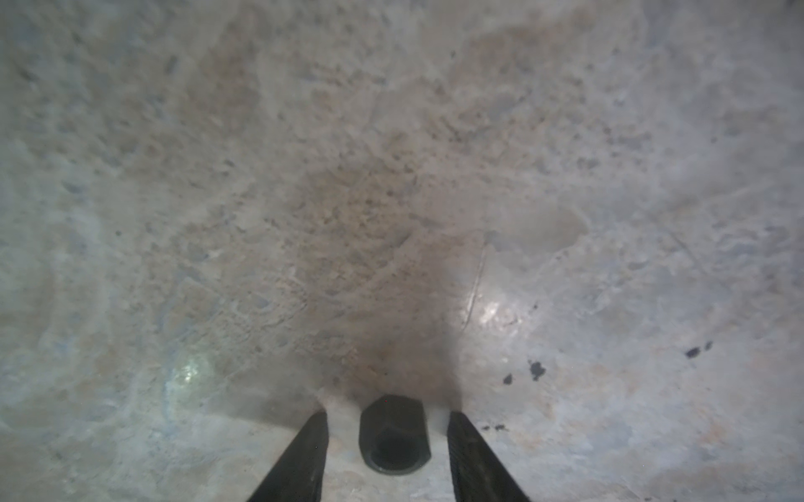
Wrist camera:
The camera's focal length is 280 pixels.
<question>distance from camera to the black hex nut, in inches? Roughly is fine. Number only.</question>
<answer>3</answer>
